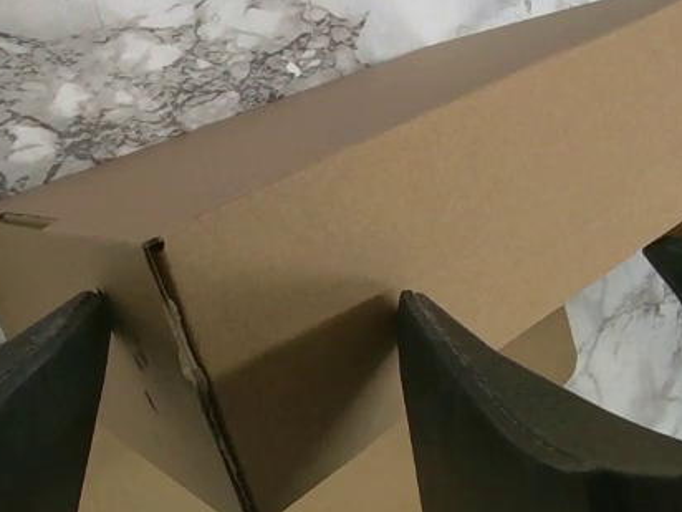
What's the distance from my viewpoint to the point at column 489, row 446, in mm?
89 millimeters
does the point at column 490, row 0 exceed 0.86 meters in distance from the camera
no
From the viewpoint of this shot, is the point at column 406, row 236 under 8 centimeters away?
no
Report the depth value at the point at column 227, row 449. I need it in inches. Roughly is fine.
5 inches
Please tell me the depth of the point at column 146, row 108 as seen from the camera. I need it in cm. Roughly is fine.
30 centimeters
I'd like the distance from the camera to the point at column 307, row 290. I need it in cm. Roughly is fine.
13 centimeters
